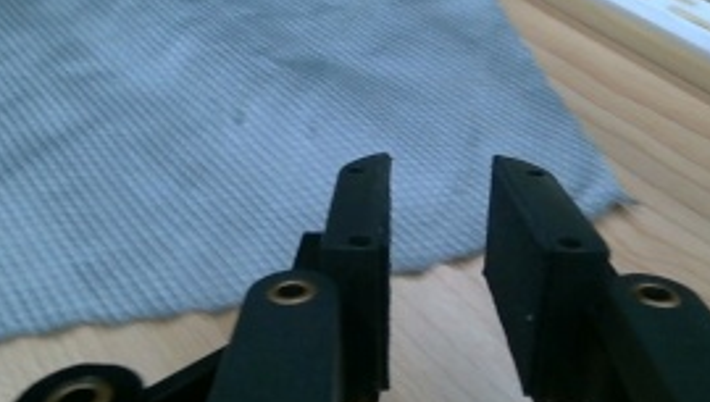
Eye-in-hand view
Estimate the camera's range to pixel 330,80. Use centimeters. About 20 centimeters
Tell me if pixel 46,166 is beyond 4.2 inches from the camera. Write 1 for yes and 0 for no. 1
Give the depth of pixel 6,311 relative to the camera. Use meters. About 0.15 meters
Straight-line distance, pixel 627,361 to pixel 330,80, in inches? About 6 inches
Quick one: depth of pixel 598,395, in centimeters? About 7 centimeters
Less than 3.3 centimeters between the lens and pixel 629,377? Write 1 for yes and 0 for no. 0
